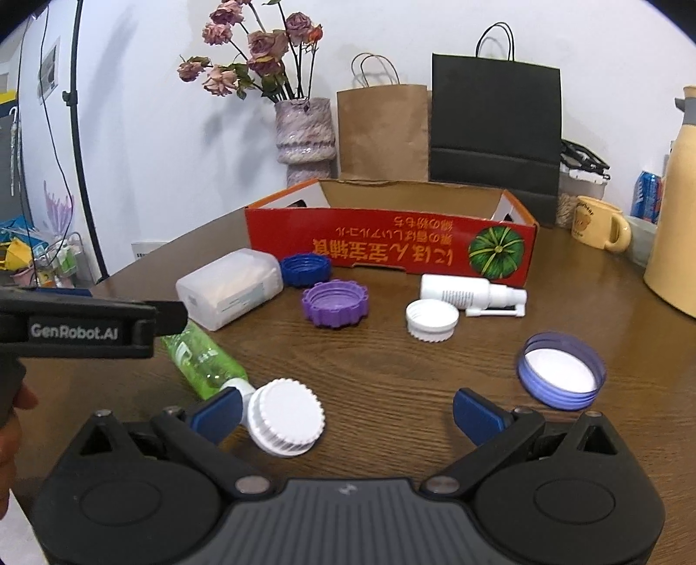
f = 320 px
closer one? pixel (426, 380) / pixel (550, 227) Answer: Pixel (426, 380)
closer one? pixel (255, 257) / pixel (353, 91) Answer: Pixel (255, 257)
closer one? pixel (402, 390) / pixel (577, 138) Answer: Pixel (402, 390)
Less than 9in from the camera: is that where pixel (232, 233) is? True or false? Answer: False
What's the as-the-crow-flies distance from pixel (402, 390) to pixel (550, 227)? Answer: 21.1in
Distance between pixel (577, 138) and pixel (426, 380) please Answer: 27.3in
